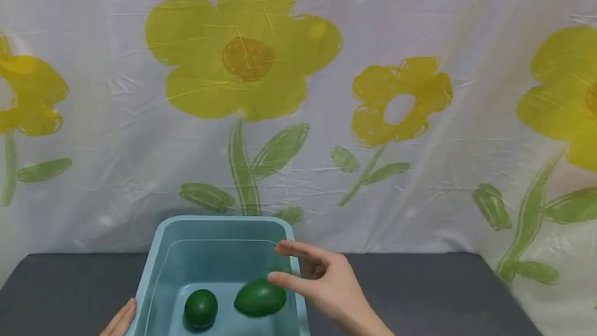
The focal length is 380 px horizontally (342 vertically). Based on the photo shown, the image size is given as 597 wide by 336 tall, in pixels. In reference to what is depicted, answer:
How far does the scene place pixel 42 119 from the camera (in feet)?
1.81

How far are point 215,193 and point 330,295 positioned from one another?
343 millimetres

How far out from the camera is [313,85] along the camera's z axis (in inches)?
23.70

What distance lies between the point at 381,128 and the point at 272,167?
207mm

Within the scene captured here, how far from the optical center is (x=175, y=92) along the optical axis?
0.56 meters

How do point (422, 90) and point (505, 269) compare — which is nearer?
point (422, 90)

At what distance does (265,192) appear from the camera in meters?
0.73

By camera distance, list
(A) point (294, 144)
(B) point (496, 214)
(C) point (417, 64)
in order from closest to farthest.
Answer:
(C) point (417, 64) → (A) point (294, 144) → (B) point (496, 214)

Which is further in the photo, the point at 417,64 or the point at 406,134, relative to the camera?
the point at 406,134

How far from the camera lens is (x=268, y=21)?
509 mm

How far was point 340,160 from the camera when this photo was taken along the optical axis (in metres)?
0.70

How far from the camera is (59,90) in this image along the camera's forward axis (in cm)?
52.8

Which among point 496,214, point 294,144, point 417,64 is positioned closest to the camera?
point 417,64

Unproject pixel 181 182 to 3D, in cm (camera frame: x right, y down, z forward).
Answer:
(-21.1, 2.9, 66.9)

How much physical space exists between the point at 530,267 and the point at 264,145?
0.58m

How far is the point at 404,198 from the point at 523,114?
27.0 cm

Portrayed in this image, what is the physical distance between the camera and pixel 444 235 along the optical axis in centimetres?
88.5

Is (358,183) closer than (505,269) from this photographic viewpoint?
Yes

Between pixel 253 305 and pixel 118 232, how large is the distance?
14.75 inches

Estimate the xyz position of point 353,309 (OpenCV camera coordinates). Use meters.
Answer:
(0.064, 0.182, 0.445)

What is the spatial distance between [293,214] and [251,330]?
25.0 centimetres

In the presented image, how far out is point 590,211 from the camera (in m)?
0.65

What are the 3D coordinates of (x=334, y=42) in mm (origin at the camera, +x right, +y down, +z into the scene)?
(51, -204, 559)
